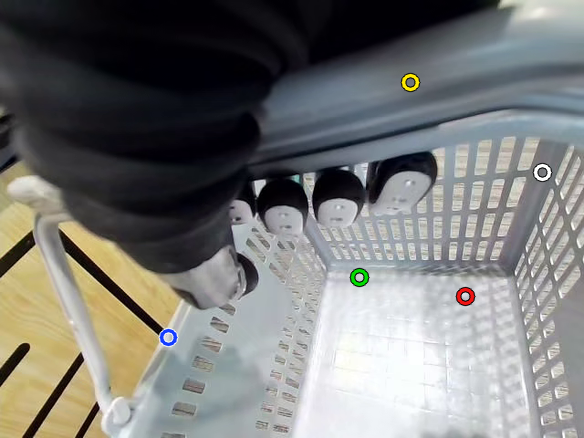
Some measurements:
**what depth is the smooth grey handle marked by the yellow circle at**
I'd estimate 5.5 cm.

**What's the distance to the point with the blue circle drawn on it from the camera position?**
Somewhere near 16.6 cm.

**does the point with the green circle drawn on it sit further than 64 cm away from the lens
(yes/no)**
no

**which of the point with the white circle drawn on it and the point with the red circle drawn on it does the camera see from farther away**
I think the point with the red circle drawn on it.

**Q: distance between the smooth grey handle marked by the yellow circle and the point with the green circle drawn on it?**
About 31.6 cm apart.

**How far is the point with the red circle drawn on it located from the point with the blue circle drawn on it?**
I'd say 29.1 cm.

